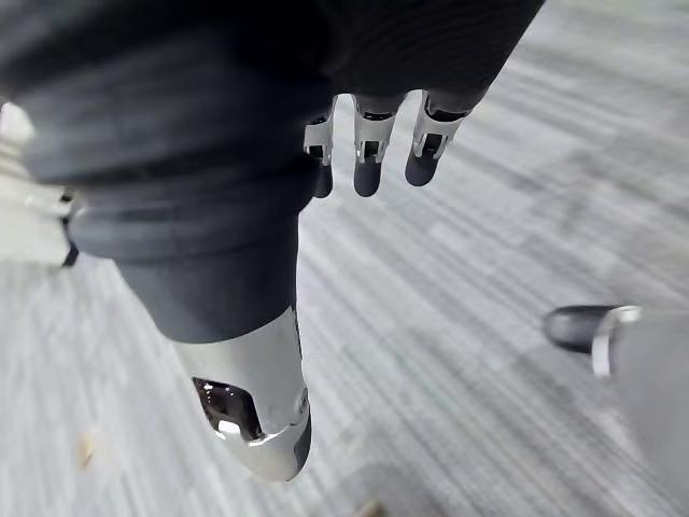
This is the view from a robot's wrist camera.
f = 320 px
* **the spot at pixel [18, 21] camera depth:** 3.8 cm
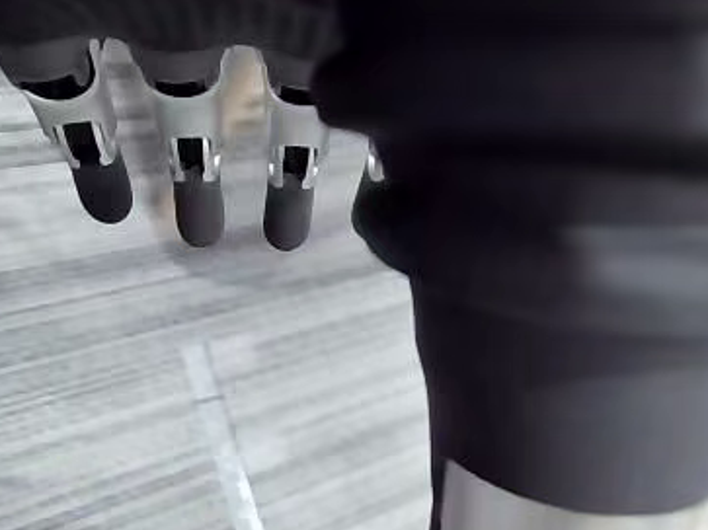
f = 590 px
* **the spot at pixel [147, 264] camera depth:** 58.7 cm
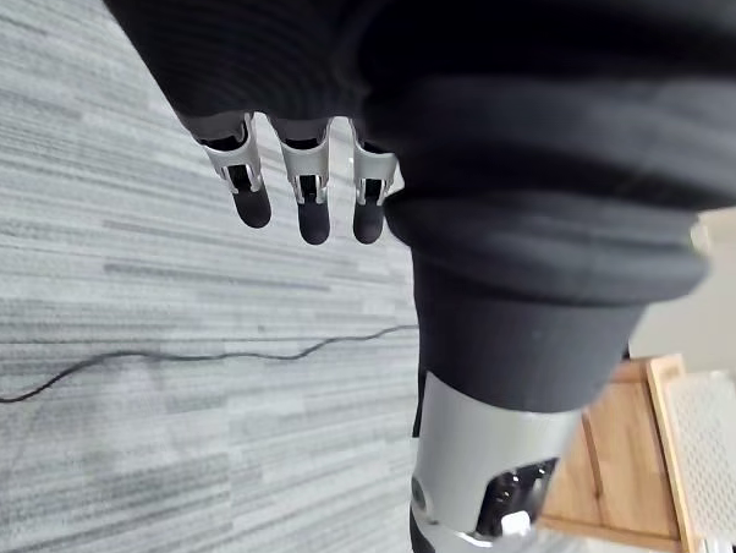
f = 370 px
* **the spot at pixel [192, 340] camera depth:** 59.7 cm
